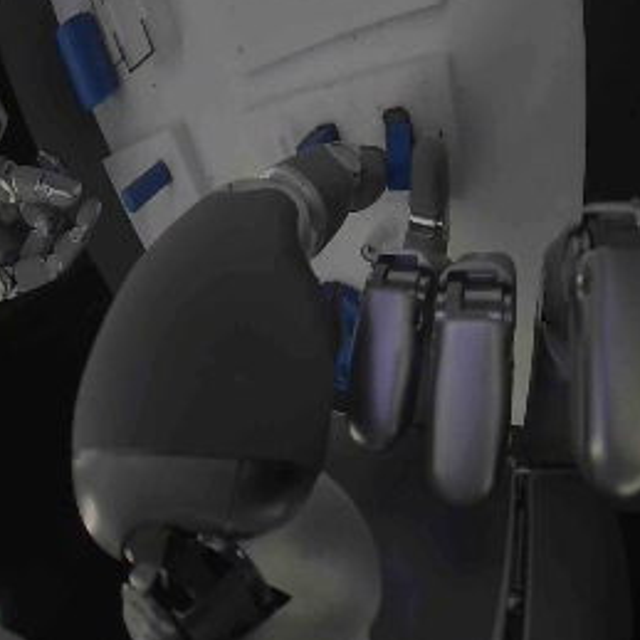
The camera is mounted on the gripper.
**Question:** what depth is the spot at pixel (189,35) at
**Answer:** 0.157 meters

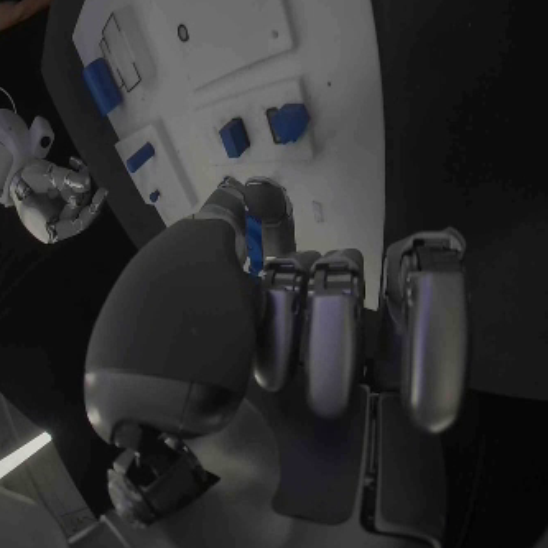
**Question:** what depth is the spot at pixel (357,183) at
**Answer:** 0.161 meters

